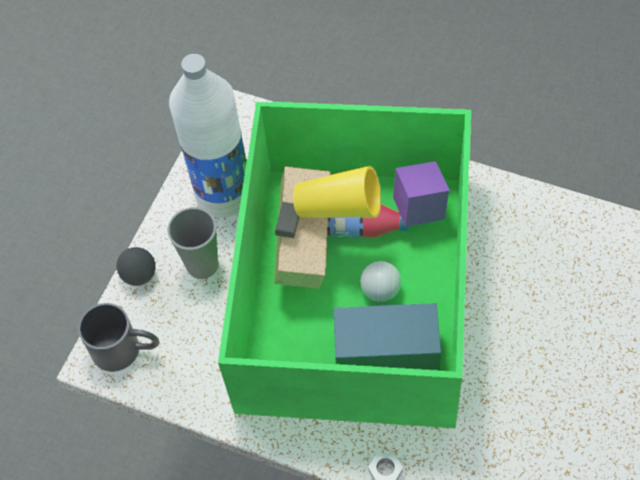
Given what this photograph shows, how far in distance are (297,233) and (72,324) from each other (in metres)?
0.897

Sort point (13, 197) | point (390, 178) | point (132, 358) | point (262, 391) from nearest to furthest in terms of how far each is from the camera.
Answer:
point (262, 391) < point (132, 358) < point (390, 178) < point (13, 197)

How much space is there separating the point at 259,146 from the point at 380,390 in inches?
15.72

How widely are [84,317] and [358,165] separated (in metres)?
0.461

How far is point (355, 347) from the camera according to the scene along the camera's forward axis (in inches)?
60.42

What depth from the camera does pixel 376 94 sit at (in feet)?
8.495

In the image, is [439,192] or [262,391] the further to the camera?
[439,192]

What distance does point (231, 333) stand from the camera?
1.484 meters

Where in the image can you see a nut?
[385, 459]

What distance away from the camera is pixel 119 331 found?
1.652 m

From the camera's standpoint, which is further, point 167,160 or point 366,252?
point 167,160

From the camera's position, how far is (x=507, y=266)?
1674 mm

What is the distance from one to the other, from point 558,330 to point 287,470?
42.1cm

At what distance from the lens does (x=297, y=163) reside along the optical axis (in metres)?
1.749

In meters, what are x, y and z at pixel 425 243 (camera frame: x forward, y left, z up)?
(1.697, -0.154, -0.005)

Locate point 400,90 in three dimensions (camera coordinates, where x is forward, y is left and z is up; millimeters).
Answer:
(2591, -179, 332)

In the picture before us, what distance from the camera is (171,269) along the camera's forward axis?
67.01 inches

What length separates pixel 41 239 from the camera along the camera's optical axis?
244.8cm

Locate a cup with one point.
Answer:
(194,234)
